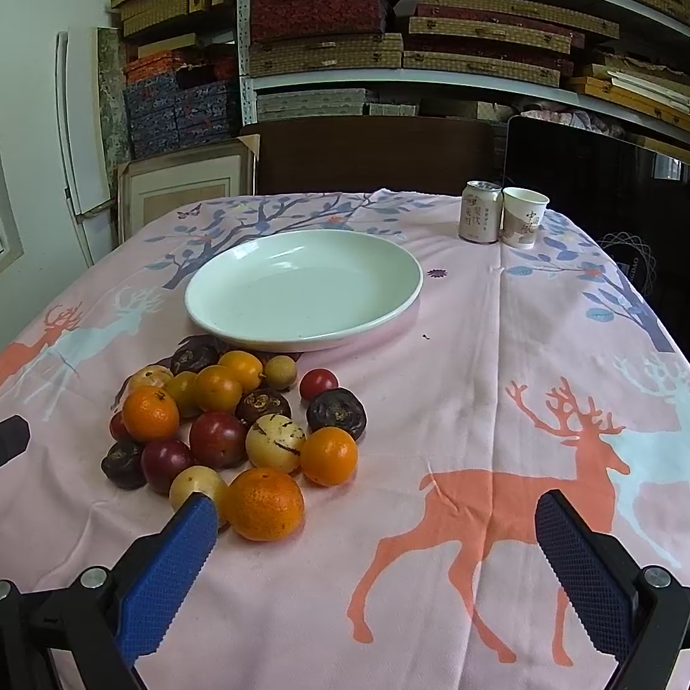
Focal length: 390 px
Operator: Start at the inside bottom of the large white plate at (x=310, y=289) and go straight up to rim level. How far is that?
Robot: Approx. 2.9 centimeters.
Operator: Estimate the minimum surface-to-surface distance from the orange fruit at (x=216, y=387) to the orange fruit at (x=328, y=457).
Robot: Approx. 6.7 centimeters.
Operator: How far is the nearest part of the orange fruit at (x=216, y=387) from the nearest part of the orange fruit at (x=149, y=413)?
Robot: Approx. 1.7 centimeters.
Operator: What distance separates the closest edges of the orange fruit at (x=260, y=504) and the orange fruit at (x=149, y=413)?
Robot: Approx. 7.7 centimeters.
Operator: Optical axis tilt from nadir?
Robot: Approx. 55 deg.
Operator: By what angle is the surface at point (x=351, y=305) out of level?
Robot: Approx. 2 deg.
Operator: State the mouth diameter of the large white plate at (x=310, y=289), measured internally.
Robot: Approx. 24.4 centimeters.
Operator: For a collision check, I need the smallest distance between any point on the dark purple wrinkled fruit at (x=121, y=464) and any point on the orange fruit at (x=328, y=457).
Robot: Approx. 11.6 centimeters.
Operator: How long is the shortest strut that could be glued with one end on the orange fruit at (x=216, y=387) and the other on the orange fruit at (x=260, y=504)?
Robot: Approx. 7.4 centimeters.
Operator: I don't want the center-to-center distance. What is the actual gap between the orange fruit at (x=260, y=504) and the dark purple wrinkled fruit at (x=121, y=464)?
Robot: Approx. 8.2 centimeters.
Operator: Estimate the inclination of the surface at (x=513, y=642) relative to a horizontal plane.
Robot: Approx. 0 deg.
